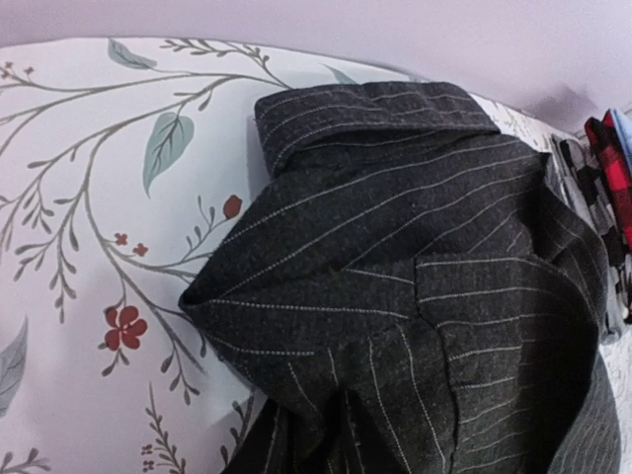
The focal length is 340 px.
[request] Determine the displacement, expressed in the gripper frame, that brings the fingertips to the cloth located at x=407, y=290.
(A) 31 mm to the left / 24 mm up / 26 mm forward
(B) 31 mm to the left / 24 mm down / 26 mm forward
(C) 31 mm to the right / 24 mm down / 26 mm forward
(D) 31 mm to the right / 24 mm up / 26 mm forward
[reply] D
